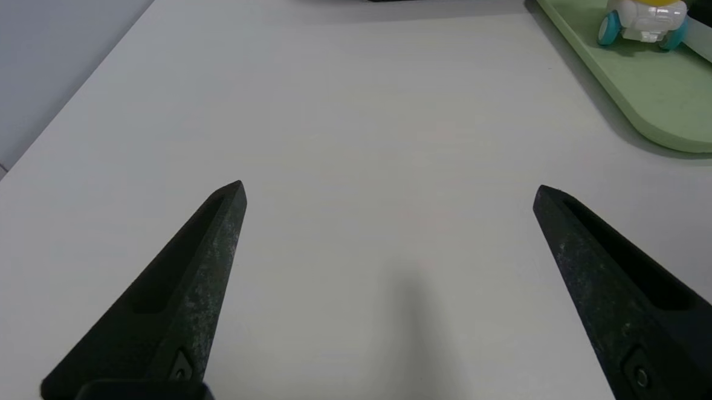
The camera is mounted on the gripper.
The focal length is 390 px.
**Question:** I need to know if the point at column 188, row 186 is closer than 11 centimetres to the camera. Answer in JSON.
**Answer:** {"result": false}

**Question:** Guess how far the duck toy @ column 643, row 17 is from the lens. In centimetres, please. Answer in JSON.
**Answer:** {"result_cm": 29.6}

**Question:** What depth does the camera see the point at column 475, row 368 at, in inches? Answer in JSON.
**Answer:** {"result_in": 6.3}

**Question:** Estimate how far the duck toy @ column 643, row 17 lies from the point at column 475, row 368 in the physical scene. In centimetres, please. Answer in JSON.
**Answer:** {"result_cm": 30.3}

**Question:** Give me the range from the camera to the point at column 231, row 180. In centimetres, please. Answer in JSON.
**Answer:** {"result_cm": 24.9}

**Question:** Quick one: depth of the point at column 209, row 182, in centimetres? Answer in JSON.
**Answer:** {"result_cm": 25.0}

